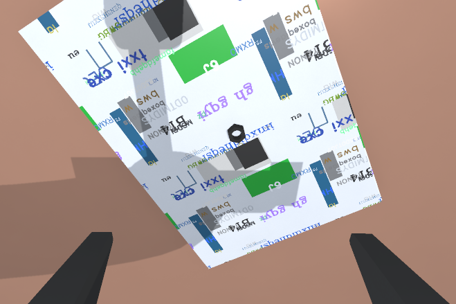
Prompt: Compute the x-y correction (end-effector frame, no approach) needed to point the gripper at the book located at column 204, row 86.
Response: Left: 12 mm; up: 37 mm.

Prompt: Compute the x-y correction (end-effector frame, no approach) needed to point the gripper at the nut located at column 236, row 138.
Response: Right: 7 mm; up: 6 mm.

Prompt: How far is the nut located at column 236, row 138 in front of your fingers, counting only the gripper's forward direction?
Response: 77 mm.

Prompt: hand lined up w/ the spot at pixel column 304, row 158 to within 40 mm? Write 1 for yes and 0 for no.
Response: 0

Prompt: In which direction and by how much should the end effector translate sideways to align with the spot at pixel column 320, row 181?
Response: Right: 64 mm.

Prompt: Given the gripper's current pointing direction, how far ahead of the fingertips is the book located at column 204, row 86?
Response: 79 mm.

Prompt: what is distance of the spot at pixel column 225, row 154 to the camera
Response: 208 mm.

